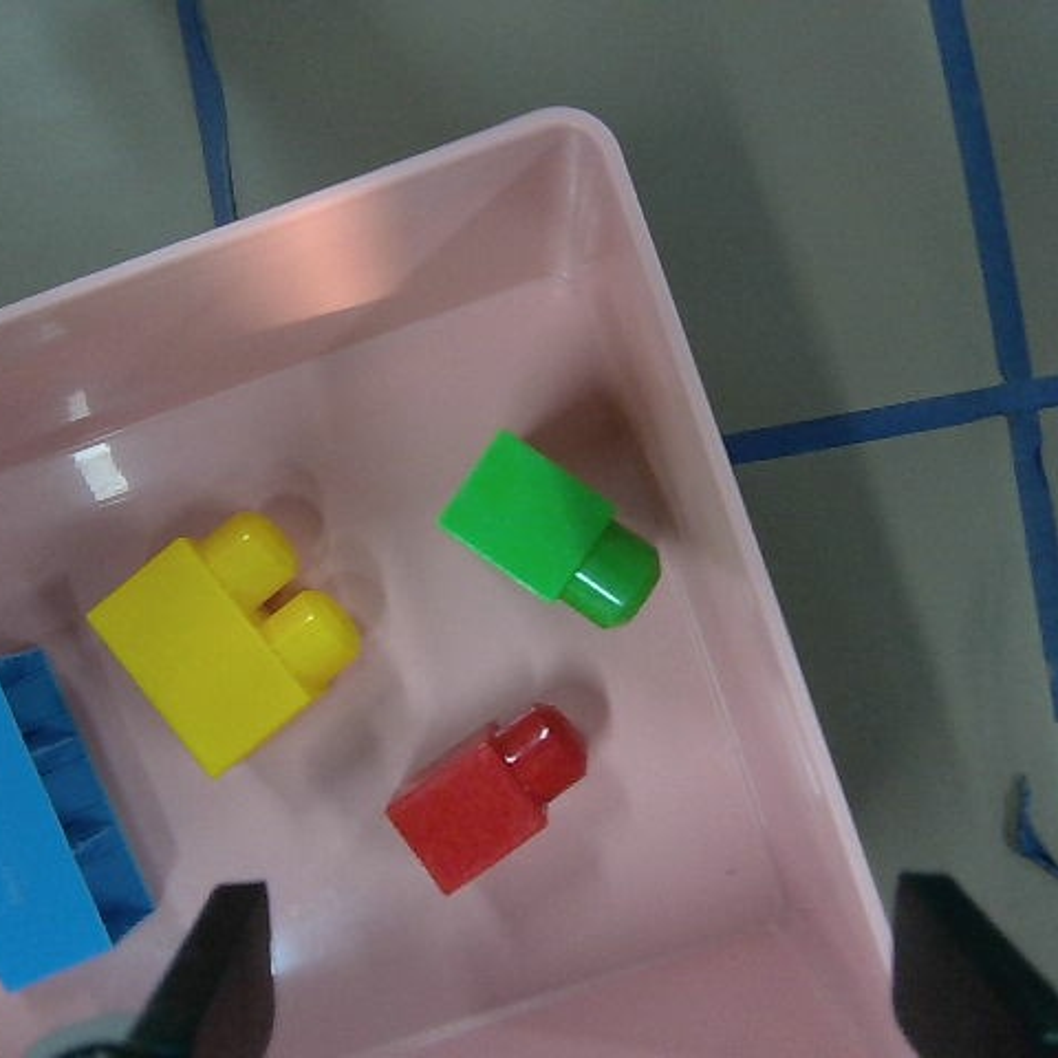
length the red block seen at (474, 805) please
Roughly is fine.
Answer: 59 mm
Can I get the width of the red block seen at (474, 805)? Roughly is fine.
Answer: 34 mm
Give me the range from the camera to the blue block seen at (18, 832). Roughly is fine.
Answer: 303 mm
